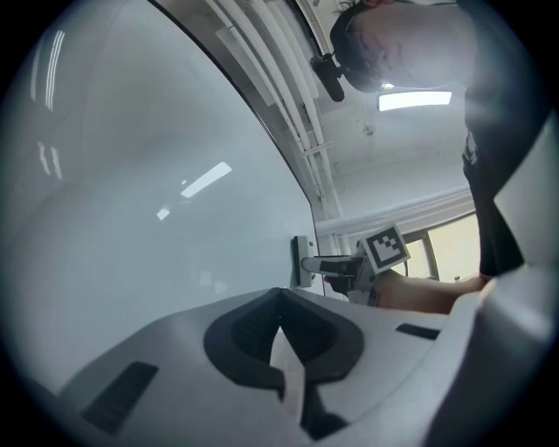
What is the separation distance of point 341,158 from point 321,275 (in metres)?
2.455

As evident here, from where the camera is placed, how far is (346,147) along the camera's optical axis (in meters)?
2.023

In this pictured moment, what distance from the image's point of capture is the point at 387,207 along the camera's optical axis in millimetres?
1480

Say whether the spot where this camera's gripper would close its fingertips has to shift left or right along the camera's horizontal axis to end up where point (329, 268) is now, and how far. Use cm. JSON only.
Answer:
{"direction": "right", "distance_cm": 8.1}

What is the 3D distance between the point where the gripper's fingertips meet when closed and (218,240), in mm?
77

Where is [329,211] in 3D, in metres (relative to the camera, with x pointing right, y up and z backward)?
(0.842, 0.204, -2.134)

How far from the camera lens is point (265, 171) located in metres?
0.260

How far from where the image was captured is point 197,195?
108 mm

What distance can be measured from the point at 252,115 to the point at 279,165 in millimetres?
149

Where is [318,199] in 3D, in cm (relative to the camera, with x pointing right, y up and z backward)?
(72.1, 45.4, -238.0)

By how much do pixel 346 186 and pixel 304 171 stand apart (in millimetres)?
822

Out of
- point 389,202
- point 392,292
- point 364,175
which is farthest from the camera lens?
point 364,175

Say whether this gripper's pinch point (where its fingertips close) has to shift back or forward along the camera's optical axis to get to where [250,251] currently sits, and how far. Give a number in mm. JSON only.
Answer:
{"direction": "forward", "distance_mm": 50}

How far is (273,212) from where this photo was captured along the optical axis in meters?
0.249

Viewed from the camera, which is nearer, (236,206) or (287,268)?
(236,206)

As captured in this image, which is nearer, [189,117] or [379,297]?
[189,117]

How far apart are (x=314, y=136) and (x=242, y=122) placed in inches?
59.24

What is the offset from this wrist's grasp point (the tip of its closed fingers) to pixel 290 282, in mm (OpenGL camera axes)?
(13, -61, -133)

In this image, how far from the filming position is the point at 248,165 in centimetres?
20.1

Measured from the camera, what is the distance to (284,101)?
96.5 centimetres

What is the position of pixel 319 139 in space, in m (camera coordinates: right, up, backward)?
(0.460, 0.987, -1.349)

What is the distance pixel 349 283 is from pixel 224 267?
0.241 m

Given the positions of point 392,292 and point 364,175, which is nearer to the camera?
point 392,292

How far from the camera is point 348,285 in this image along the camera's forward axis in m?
0.237

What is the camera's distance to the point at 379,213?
1512 mm

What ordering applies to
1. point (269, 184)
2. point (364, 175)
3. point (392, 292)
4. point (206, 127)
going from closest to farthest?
point (206, 127) → point (392, 292) → point (269, 184) → point (364, 175)

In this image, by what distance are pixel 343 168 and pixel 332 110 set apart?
1.170 metres
